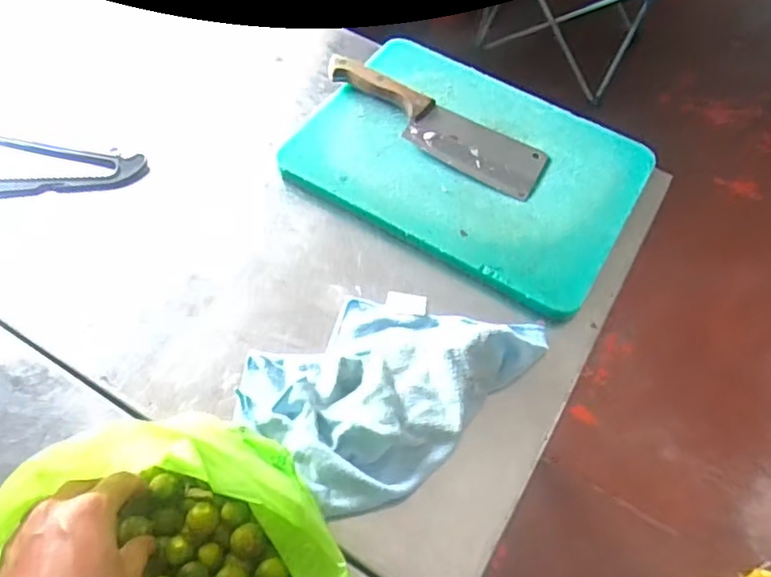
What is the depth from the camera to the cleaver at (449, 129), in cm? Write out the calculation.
Edges: (328, 75), (539, 180)
Actual span parallel to the image plane ≈ 29.0 cm
Span in the image = √((539 − 328)² + (180 − 75)²) = 236 px
Focal length ≈ 620 px
Depth = focal length × actual span ÷ span in the image = 620 × 29.0 ÷ 236 = 76.2 cm
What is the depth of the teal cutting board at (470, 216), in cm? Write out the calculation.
Edges: (329, 97), (613, 247)
Actual span parallel to the image plane ≈ 39.1 cm
Span in the image = √((613 − 329)² + (247 − 97)²) = 321 px
Depth = focal length × actual span ÷ span in the image = 620 × 39.1 ÷ 321 = 75.5 cm
